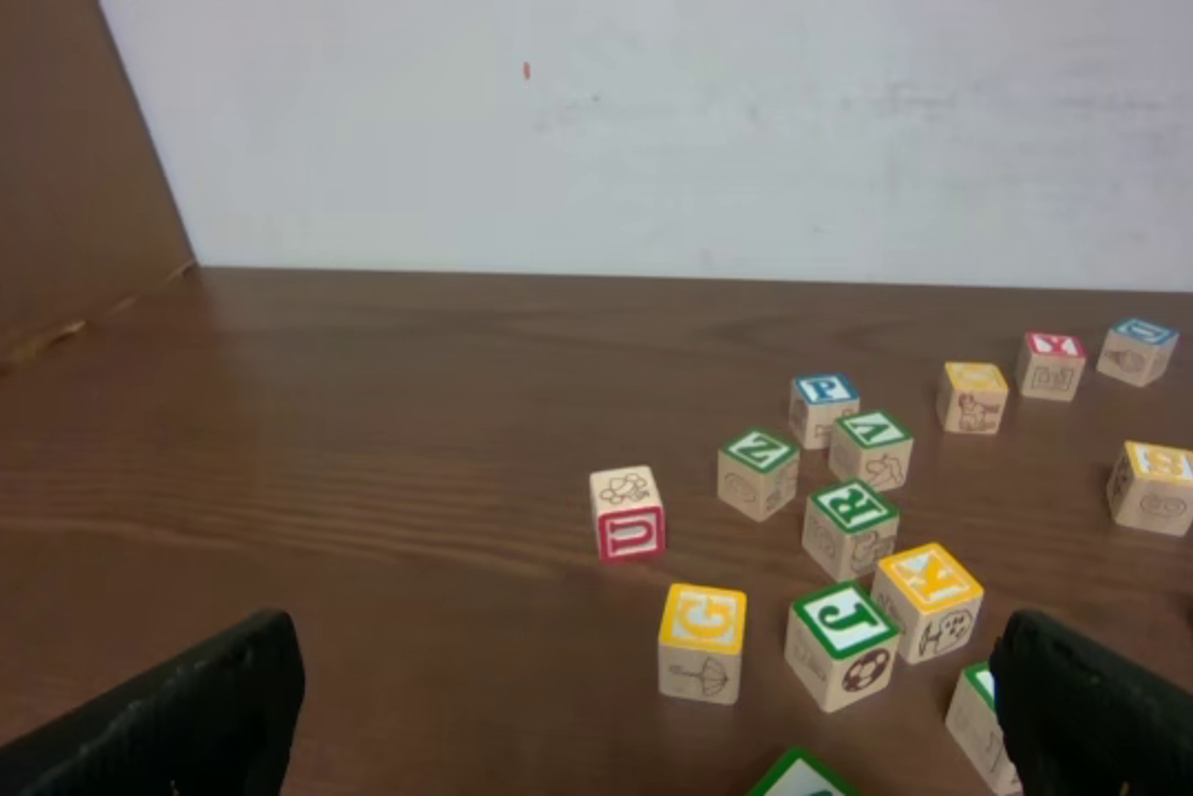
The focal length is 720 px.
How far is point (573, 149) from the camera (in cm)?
57.3
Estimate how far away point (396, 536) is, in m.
0.353
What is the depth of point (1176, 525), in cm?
33.2
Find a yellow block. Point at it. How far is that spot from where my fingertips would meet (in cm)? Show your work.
Where the fingertips would meet: pixel (634, 653), depth ≈ 9.5 cm
Yellow block: pixel (703, 622), depth ≈ 26.4 cm
Forward = object depth - fingertip depth = 26.4 - 9.5 = 16.9 cm
Right of the fingertips ≈ 2.4 cm
Down from the fingertips ≈ 4.8 cm
Straight-line distance = sqrt(forward^2 + right^2 + down^2) = sqrt(16.9^2 + 2.4^2 + 4.8^2) = 17.7 cm
